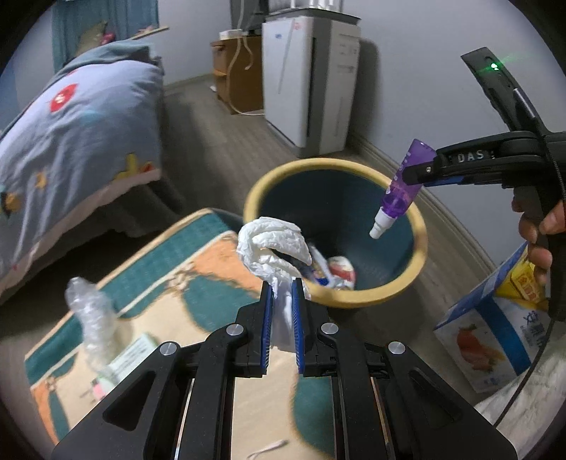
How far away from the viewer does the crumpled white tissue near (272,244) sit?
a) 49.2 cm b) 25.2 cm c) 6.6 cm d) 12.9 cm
d) 12.9 cm
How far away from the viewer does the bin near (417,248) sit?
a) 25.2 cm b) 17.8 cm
a) 25.2 cm
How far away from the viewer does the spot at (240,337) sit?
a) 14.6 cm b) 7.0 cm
b) 7.0 cm
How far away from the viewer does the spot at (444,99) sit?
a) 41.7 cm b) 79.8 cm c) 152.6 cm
a) 41.7 cm
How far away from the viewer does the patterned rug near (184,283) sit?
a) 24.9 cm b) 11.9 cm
a) 24.9 cm
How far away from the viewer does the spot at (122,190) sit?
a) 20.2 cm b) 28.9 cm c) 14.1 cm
b) 28.9 cm
